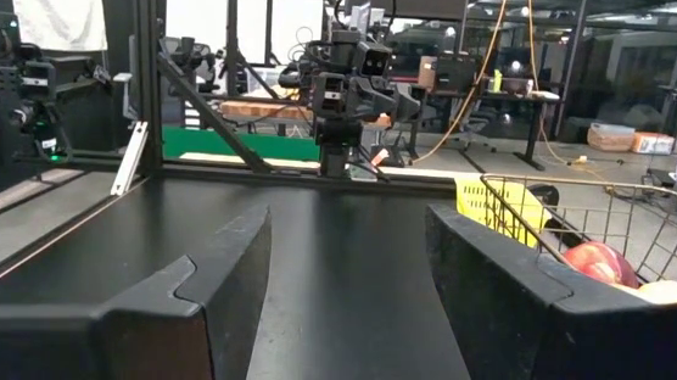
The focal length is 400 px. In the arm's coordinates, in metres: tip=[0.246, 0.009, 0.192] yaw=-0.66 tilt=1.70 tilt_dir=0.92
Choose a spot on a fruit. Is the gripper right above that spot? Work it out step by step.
Fruit: pixel (594, 258)
Spot straight below the gripper: below the picture
Error right in the picture: about 0.285 m
Error up in the picture: about 0.274 m
Picture right, in the arm's axes = (cos(yaw), sin(yaw)) = (cos(-0.66), sin(-0.66)) = (0.790, -0.613)
Picture up, in the arm's axes = (-sin(yaw), cos(yaw)) = (0.613, 0.790)
Move = error right * picture right + error up * picture up = 0.285 * (0.790, -0.613) + 0.274 * (0.613, 0.790) = (0.393, 0.042) m
New position = tip + move = (0.246, 0.009) + (0.393, 0.042) = (0.639, 0.051) m
Distance to move = sqrt(0.393^2 + 0.042^2) = 0.395 m
Lined up (within 0.02 m)? 0.395 >= 0.02, so no
